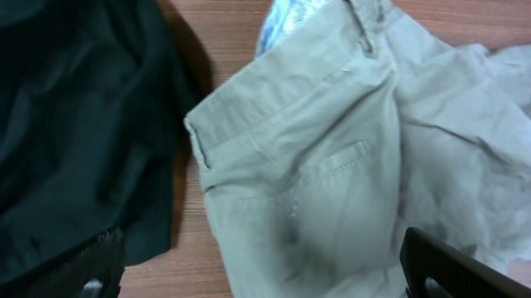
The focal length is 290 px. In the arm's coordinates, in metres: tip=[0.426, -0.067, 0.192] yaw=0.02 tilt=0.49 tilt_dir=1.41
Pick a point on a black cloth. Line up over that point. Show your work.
Black cloth: at (92, 94)
Where the gripper would land: (248, 185)
Gap right in the picture ≈ -0.119 m
Gap up in the picture ≈ 0.070 m
Picture right, in the arm's axes = (cos(yaw), sin(yaw)) = (cos(0.02), sin(0.02)) = (1.000, 0.020)
Picture up, in the arm's axes = (-sin(yaw), cos(yaw)) = (-0.020, 1.000)
Move = gap right × picture right + gap up × picture up = -0.119 × (1.000, 0.020) + 0.070 × (-0.020, 1.000) = (-0.120, 0.068) m
New position = tip + move = (0.426, -0.067) + (-0.120, 0.068) = (0.306, 0.001) m
Length of the move = √((-0.120)² + 0.068²) = 0.138 m
Lined up before moving (within 0.02 m)? 0.138 ≥ 0.02, so no
